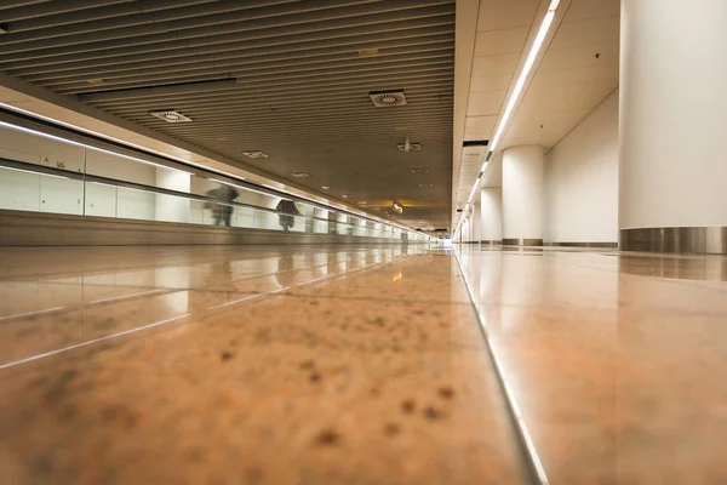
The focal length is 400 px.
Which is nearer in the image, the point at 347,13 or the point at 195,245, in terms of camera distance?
the point at 347,13

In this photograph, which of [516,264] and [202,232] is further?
[202,232]

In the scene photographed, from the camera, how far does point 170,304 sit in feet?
3.17

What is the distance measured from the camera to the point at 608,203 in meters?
9.85

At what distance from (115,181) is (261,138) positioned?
463cm

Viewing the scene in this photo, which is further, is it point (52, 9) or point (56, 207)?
point (56, 207)

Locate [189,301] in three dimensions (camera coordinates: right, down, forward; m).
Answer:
(-0.45, 0.15, 1.03)

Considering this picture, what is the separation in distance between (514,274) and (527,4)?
499 cm

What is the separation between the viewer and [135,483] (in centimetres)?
24

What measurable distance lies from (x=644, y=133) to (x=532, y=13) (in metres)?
3.03

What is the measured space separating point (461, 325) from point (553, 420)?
404mm

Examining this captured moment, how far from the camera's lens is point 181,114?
9852 mm

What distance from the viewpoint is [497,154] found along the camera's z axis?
14477 mm

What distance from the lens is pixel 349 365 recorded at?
18.5 inches

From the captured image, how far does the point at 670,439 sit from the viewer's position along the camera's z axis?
0.27m

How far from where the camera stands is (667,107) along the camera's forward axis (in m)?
3.27

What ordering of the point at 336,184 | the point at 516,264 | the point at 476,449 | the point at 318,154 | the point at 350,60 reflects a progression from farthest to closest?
the point at 336,184, the point at 318,154, the point at 350,60, the point at 516,264, the point at 476,449

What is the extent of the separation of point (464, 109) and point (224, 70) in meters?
5.20

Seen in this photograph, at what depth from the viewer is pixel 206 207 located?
1110 centimetres

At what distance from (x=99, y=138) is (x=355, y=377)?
1334 cm

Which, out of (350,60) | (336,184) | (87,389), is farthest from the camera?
(336,184)

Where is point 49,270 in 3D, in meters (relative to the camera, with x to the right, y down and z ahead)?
(-1.72, 0.16, 2.17)

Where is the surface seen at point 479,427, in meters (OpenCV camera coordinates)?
(0.09, 0.14, 0.31)
